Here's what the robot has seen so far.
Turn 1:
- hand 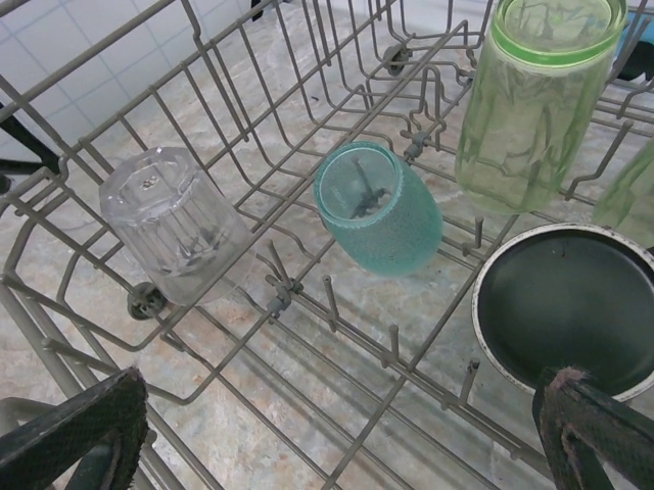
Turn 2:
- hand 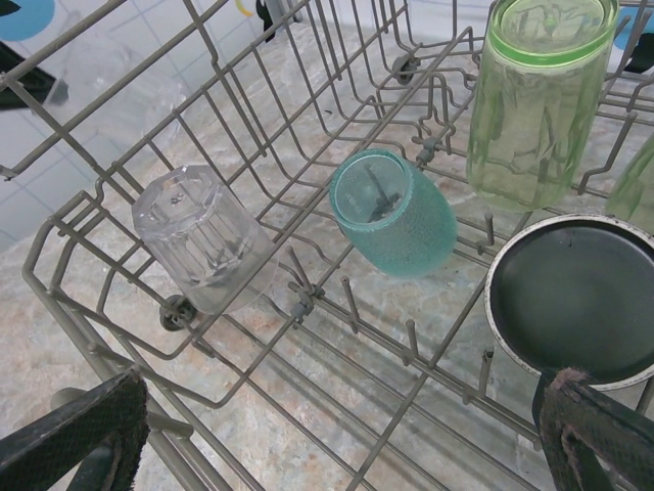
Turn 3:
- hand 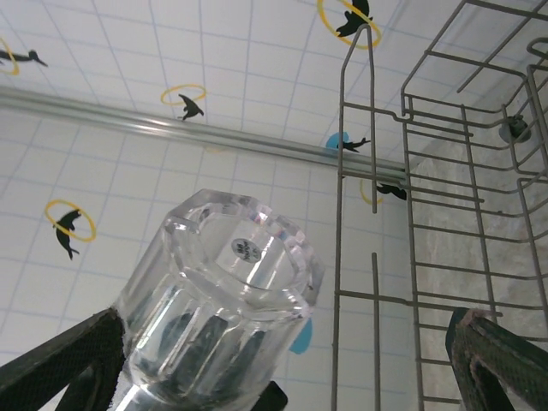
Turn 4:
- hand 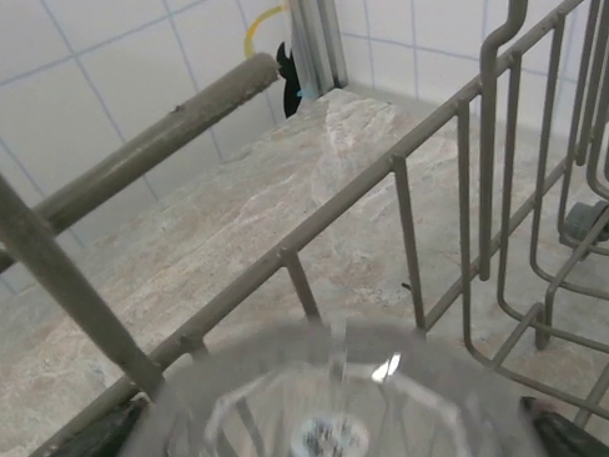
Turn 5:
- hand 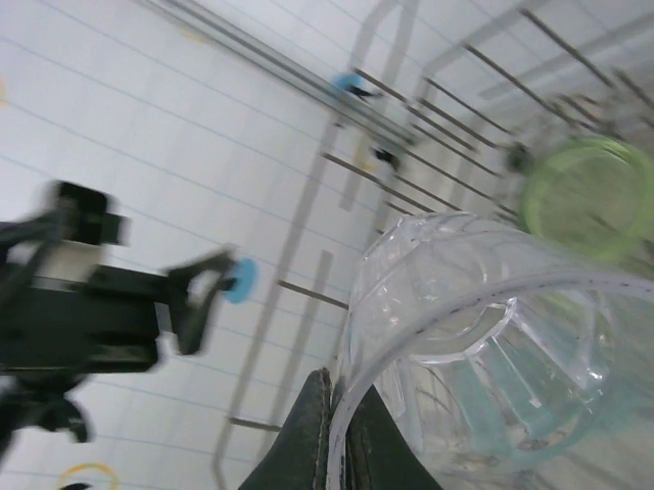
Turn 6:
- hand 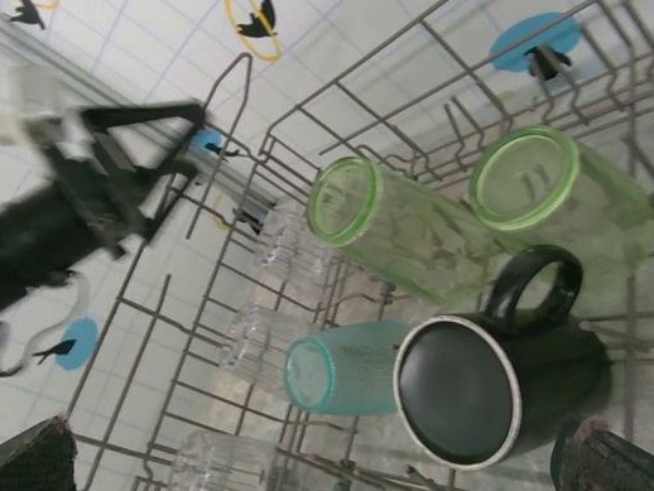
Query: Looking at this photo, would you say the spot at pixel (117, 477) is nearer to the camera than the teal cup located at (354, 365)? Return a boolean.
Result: false
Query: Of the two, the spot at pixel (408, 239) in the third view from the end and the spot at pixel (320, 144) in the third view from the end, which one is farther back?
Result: the spot at pixel (320, 144) in the third view from the end
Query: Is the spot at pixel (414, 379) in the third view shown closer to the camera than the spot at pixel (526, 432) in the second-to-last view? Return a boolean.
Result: false
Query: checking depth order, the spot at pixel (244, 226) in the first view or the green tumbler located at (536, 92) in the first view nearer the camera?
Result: the green tumbler located at (536, 92) in the first view
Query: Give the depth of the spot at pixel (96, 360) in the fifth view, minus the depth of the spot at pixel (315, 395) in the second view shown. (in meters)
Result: -0.070 m
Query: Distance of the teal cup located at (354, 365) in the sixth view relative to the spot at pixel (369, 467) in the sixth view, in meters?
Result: 0.141 m
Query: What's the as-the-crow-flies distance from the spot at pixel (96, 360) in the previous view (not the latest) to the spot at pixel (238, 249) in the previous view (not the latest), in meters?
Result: 0.466 m
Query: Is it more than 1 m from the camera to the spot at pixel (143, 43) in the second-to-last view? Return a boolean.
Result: false
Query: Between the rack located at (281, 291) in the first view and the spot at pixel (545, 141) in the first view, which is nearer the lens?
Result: the spot at pixel (545, 141) in the first view
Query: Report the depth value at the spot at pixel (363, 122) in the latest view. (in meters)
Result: 0.699 m
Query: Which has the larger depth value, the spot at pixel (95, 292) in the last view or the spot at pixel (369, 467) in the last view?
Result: the spot at pixel (95, 292) in the last view
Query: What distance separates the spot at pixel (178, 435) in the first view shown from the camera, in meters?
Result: 0.297 m
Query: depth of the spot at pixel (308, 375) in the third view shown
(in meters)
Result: 0.619 m
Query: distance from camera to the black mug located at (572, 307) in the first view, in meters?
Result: 0.175 m
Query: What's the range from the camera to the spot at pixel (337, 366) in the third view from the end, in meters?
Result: 0.109 m
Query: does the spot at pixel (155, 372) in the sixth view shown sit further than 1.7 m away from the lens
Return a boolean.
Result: false
